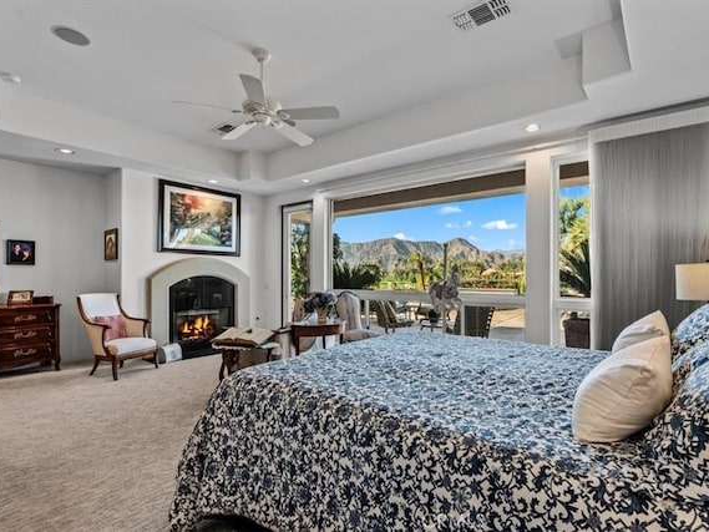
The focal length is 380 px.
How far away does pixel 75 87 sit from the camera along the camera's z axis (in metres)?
3.67

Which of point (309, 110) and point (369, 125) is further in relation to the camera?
point (369, 125)

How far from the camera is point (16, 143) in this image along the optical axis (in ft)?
13.6

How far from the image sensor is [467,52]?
295cm

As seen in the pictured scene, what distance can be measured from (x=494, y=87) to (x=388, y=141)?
1225 mm

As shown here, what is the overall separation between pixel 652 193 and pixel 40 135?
5631 millimetres

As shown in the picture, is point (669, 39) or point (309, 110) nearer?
point (669, 39)

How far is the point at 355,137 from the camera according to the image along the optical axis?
4.58 m

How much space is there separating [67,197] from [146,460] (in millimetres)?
4354

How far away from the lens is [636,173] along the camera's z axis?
309 cm

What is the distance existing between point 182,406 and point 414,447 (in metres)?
2.84

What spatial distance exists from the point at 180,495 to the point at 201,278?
4.44 m

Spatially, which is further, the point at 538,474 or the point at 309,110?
the point at 309,110

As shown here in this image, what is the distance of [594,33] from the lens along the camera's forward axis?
2618mm

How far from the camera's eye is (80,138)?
4.20 metres

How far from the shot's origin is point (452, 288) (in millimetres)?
4034

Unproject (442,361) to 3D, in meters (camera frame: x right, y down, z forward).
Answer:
(0.50, 0.54, 2.15)

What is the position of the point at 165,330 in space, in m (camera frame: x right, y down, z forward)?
(-2.60, 0.89, 5.42)

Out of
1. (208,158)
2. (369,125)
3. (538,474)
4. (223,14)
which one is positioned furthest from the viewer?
(208,158)

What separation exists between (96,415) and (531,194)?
14.5 feet

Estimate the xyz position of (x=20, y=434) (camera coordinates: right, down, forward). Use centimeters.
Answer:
(-240, 121, 288)

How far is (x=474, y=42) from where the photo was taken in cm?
282

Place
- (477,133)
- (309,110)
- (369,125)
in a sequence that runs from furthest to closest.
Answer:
(369,125)
(477,133)
(309,110)
